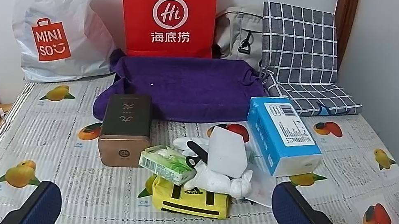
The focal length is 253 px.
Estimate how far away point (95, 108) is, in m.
0.486
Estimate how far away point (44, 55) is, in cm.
53.4
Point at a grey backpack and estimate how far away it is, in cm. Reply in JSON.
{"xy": [239, 34], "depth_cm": 63.8}
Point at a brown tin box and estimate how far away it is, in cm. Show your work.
Position in the image: (126, 130)
Opposite edges: (101, 128), (150, 133)
Size in pixels = √((150 − 101)² + (133 − 128)²) = 49 px
Real size ≈ 7.8 cm
Distance from the camera = focal length × real size ÷ size in pixels = 253 × 7.8 ÷ 49 = 40.3 cm
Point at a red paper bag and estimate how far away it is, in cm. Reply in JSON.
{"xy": [170, 11], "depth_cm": 57.8}
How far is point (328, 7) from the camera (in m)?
0.694
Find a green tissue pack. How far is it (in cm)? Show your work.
Position in the image: (166, 163)
Opposite edges: (143, 151), (194, 175)
Size in pixels = √((194 − 143)² + (175 − 151)²) = 56 px
Real size ≈ 8.2 cm
Distance from the camera = focal length × real size ÷ size in pixels = 253 × 8.2 ÷ 56 = 37.0 cm
